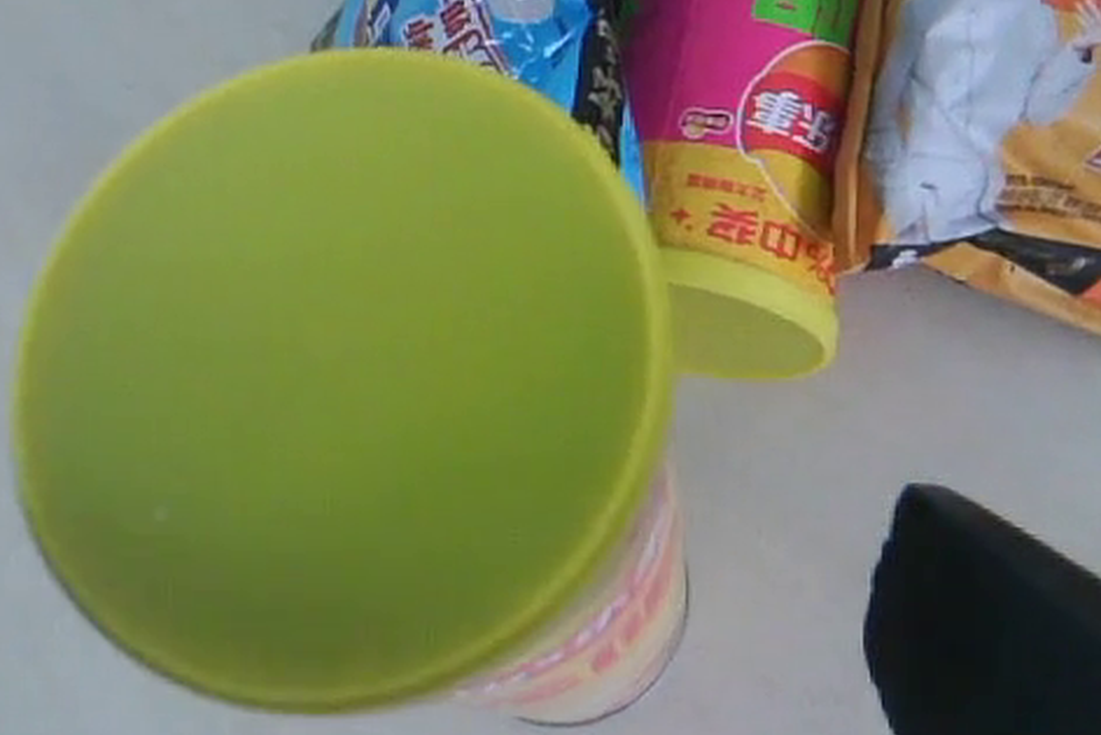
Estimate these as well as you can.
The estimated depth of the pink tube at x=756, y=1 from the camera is twenty-nine centimetres.
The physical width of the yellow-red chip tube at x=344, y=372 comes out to seven centimetres.
